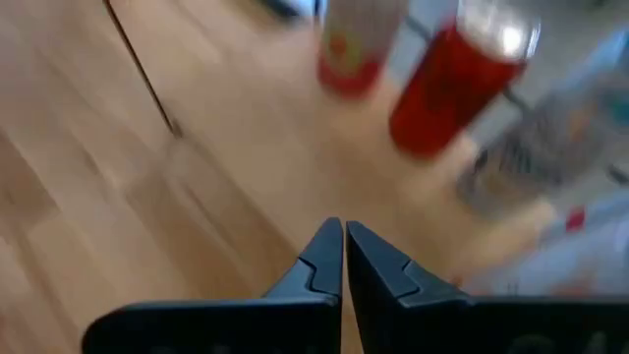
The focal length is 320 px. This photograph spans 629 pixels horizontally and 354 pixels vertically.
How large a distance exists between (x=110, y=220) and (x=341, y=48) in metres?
0.25

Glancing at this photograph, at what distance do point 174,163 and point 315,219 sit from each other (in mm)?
158

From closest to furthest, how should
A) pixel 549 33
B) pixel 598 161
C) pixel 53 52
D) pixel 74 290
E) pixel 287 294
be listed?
pixel 287 294 < pixel 598 161 < pixel 74 290 < pixel 53 52 < pixel 549 33

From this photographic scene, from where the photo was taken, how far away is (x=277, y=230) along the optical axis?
254mm

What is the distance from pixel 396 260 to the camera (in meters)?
0.07

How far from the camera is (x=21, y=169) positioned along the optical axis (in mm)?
291

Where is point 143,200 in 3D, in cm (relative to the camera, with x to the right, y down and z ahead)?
(-16.4, 2.1, 29.4)

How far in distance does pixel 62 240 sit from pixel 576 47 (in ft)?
7.56

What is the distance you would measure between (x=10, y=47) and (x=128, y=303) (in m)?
0.32

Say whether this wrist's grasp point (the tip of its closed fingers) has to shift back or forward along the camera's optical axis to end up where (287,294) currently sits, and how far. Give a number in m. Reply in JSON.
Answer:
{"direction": "back", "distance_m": 0.050}

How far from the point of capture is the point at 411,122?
259mm

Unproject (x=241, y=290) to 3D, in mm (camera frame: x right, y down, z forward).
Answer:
(-67, 96, 270)

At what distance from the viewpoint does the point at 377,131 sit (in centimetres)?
30.8

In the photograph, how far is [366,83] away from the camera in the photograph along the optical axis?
0.29 m

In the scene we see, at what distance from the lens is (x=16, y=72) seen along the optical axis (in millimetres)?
337

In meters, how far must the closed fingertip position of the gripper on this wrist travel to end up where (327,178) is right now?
0.17

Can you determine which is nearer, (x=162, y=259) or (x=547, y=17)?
(x=162, y=259)

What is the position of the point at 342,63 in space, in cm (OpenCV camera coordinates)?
(1.9, -9.7, 27.2)

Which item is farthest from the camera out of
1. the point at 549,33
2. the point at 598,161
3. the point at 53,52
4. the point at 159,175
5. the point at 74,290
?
the point at 549,33

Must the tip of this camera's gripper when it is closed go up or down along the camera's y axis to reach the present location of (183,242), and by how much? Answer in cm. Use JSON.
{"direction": "down", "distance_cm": 3.9}

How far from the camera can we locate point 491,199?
0.25 m

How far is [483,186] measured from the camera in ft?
0.82

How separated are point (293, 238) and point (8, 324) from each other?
0.22 meters

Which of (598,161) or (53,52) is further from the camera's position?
(53,52)

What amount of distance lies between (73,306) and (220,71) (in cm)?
23.8

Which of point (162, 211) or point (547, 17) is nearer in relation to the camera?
point (162, 211)

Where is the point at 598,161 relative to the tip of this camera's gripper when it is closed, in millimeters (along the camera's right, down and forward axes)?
(145, -28, 69)
